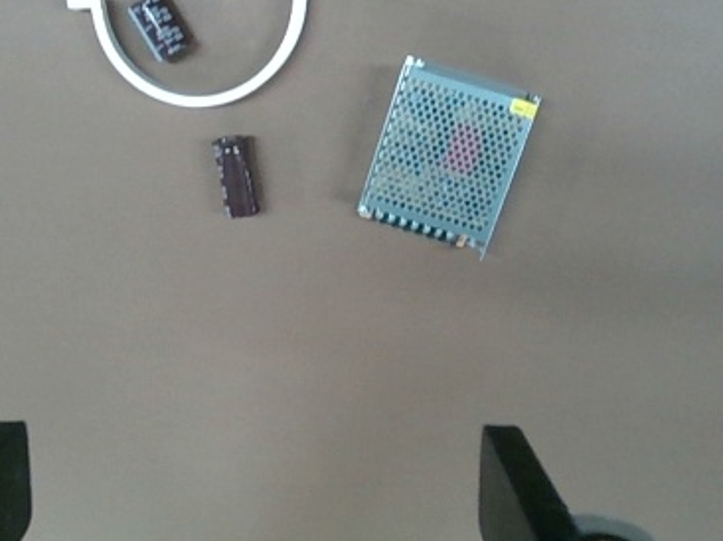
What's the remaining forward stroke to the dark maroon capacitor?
Approx. 43.6 centimeters.

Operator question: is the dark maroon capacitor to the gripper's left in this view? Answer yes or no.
yes

